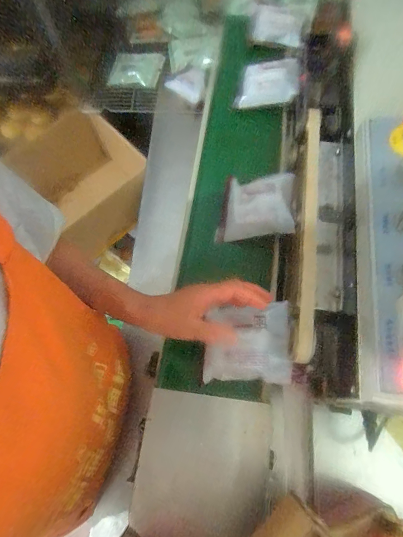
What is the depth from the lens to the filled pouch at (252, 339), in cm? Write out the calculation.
Edges: (203, 361), (292, 361)
Real size across the view: about 11.0 cm
Apparent size = 292 - 203 = 89 px
Focal length: about 320 px
Distance from the camera = focal length * real size / apparent size = 320 * 11.0 / 89 = 39.6 cm
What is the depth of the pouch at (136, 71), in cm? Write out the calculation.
Edges: (112, 68), (161, 71)
Real size across the view: about 12.9 cm
Apparent size = sqrt((161 - 112)^2 + (71 - 68)^2) = 49 px
Distance from the camera = focal length * real size / apparent size = 320 * 12.9 / 49 = 84.2 cm
